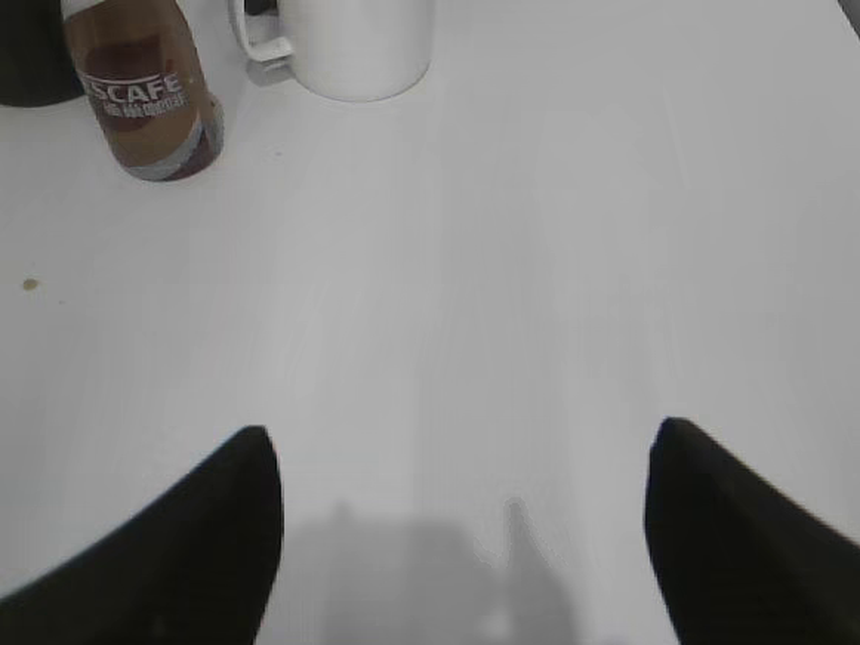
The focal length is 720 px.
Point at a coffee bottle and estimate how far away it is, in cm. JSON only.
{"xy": [133, 52], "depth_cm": 34.0}
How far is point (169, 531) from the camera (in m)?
0.09
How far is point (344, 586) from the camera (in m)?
0.28
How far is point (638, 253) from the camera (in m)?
0.40
